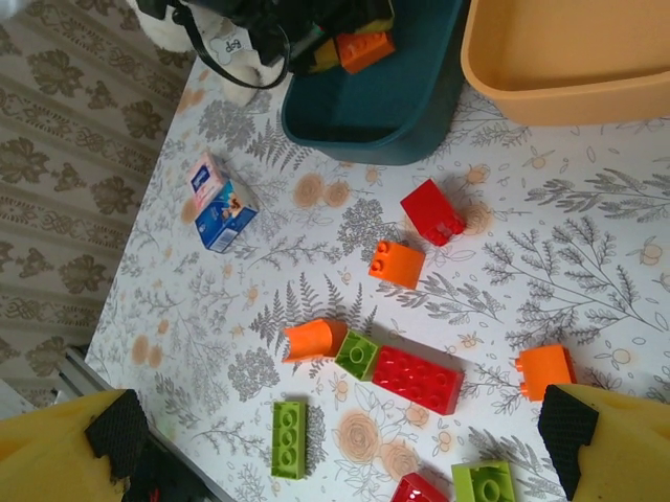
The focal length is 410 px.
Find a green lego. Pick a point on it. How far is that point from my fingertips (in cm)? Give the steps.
Where the fingertips would meet: pixel (343, 406), depth ~ 9.3 cm
Green lego: pixel (289, 423), depth ~ 37.5 cm
Ahead = object depth - fingertip depth = 37.5 - 9.3 = 28.2 cm
Right of the fingertips ~ -4.6 cm
Down from the fingertips ~ 12.3 cm
Total distance = sqrt(ahead**2 + right**2 + down**2) = sqrt(28.2**2 + (-4.6)**2 + 12.3**2) = 31.1 cm
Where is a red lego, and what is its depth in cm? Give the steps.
Location: (429, 209)
Edges: (414, 191), (449, 238)
Span in pixels = sqrt((449 - 414)**2 + (238 - 191)**2) = 59 px
Actual span ~ 4.8 cm
Distance from the camera = focal length * actual span / span in pixels = 410 * 4.8 / 59 = 33.4 cm
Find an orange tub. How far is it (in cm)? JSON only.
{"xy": [561, 62], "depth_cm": 31.8}
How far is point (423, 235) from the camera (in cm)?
32.2
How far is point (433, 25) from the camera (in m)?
0.402
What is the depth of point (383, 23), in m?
0.332
